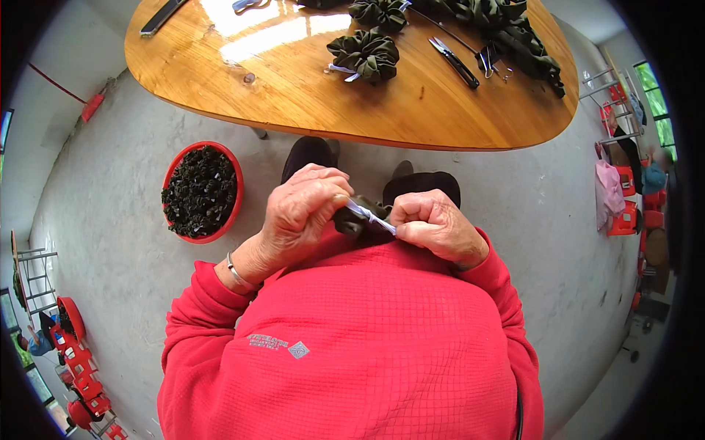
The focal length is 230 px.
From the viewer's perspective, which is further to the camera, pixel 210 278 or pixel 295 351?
pixel 210 278

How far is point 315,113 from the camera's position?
238mm

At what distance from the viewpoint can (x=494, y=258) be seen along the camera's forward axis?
214mm

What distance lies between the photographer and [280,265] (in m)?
0.22

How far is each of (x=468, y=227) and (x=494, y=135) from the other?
15.5 centimetres

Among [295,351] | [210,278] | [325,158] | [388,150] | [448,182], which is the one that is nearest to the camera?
[295,351]

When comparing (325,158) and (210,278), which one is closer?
(210,278)

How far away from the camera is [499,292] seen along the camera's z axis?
22.0cm

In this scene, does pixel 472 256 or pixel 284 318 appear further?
pixel 472 256

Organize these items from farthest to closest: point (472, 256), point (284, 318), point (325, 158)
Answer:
point (325, 158), point (472, 256), point (284, 318)

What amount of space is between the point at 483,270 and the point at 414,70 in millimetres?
264

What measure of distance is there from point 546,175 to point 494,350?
145.9 cm

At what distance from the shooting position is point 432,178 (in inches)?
22.34

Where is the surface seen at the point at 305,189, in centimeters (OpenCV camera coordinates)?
(-2.8, -2.6, 20.0)

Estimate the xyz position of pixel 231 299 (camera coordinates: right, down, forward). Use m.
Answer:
(-0.126, 0.096, 0.236)

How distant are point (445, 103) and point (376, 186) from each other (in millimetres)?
739

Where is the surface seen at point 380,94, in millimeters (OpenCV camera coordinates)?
(52, -150, 240)

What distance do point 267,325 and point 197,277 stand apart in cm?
13.8

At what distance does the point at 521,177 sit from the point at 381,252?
1253 millimetres

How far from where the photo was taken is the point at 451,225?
19.7 cm

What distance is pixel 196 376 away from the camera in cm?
12.0

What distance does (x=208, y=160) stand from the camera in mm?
804

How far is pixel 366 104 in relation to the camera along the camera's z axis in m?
0.24
